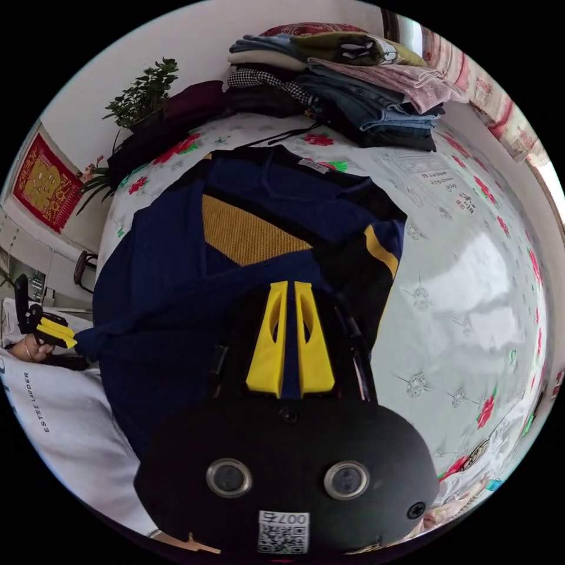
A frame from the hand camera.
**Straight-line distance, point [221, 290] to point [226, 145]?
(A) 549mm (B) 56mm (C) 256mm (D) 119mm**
A

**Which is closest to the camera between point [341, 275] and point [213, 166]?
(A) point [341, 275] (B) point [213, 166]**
A

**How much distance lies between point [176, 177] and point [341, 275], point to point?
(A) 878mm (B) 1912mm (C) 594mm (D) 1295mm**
C

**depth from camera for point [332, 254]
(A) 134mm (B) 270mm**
B

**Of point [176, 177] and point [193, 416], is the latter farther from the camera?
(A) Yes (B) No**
B

